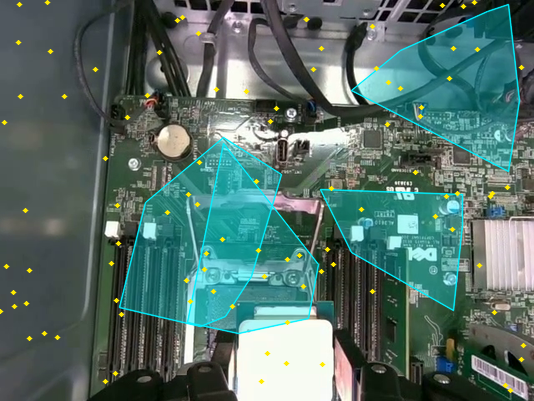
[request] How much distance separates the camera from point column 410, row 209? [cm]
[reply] Along the camera's viewing axis, point column 410, row 209 is 20.5 centimetres out.
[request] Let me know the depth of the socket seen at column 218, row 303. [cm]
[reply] Seen from the camera, the socket seen at column 218, row 303 lies at a depth of 19.1 centimetres.
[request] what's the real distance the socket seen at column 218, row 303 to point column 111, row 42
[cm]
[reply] The real-world distance between the socket seen at column 218, row 303 and point column 111, row 42 is approximately 17.1 centimetres.
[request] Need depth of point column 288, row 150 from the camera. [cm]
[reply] Point column 288, row 150 appears at a camera distance of 20.5 centimetres.
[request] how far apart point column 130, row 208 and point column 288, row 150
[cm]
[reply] In the real scene, point column 130, row 208 and point column 288, row 150 are separated by 10.2 centimetres, point to point.
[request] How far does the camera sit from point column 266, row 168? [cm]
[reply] From the viewpoint of this photo, point column 266, row 168 is 20.4 centimetres away.
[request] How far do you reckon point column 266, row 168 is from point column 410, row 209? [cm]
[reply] A straight line from point column 266, row 168 to point column 410, row 209 would be 9.3 centimetres long.
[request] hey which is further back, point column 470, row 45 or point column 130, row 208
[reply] As for point column 470, row 45 and point column 130, row 208, the farther away is point column 470, row 45.
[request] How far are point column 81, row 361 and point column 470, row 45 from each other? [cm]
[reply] Going straight from point column 81, row 361 to point column 470, row 45 covers 32.3 centimetres.
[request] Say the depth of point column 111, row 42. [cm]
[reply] In this image, the depth of point column 111, row 42 is roughly 20.1 centimetres.
